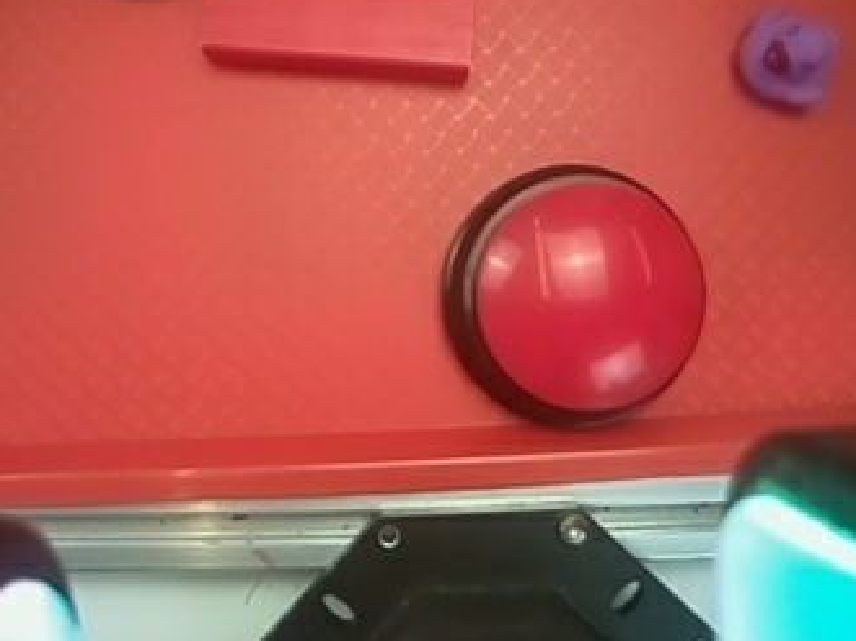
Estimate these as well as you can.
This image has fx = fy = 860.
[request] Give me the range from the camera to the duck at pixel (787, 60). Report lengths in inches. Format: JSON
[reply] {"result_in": 11.5}
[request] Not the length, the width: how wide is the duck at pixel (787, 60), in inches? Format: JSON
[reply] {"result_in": 1.3}
